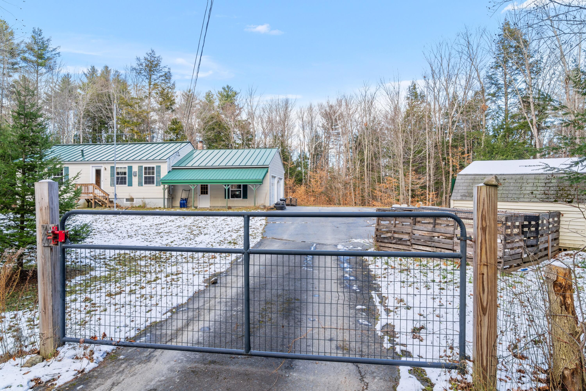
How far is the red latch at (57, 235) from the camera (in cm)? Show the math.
Edge pixels: (46, 233), (68, 233)
True span ≈ 20.7 cm
Span in the image = 68 - 46 = 22 px
Focal length ≈ 390 px
Depth = focal length · true span / span in the image = 390 · 20.7 / 22 = 367.0 cm
